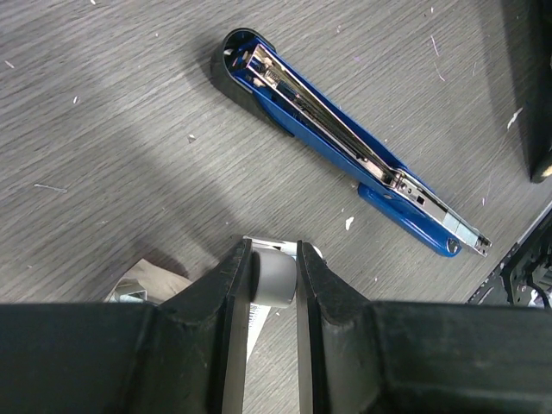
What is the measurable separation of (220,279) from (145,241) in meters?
0.093

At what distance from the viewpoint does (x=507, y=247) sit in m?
0.394

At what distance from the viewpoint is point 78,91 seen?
0.147 meters

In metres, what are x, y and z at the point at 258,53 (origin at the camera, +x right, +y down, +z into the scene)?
(-0.009, -0.073, 0.160)

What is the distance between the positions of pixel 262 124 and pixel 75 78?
95mm

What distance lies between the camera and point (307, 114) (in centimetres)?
18.6

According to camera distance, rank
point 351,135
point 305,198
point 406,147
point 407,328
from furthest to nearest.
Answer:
point 406,147 > point 305,198 > point 351,135 > point 407,328

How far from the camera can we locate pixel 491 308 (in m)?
0.035

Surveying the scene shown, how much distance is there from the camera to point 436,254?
0.319 m

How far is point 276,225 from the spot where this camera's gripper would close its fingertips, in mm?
68

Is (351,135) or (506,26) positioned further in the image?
(506,26)

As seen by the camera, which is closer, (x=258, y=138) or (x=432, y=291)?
(x=258, y=138)

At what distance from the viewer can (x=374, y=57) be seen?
231mm

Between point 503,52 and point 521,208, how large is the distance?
183 mm

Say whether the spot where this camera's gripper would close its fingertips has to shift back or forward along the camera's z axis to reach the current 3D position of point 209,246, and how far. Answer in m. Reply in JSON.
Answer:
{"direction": "forward", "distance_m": 0.046}

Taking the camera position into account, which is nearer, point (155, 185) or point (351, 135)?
point (155, 185)

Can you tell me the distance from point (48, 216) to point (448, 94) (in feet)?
0.972

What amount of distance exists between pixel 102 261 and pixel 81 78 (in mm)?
86

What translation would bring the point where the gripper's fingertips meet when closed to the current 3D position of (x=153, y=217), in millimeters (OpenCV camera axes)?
(-61, -12, 26)

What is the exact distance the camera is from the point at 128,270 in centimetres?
17.0

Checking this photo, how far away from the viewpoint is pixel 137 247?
174 millimetres

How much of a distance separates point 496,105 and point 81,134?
35.0 centimetres

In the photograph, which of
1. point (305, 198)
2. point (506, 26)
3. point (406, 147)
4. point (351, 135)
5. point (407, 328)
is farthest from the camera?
point (506, 26)

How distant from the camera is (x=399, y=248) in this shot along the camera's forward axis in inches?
11.33

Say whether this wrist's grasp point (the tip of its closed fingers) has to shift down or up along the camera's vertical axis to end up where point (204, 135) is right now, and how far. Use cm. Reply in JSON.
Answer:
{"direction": "up", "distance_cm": 5.6}

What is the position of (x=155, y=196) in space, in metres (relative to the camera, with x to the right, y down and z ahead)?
(-0.062, -0.006, 0.174)

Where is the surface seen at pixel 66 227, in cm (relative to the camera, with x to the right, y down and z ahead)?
(-9.7, 0.9, 15.6)
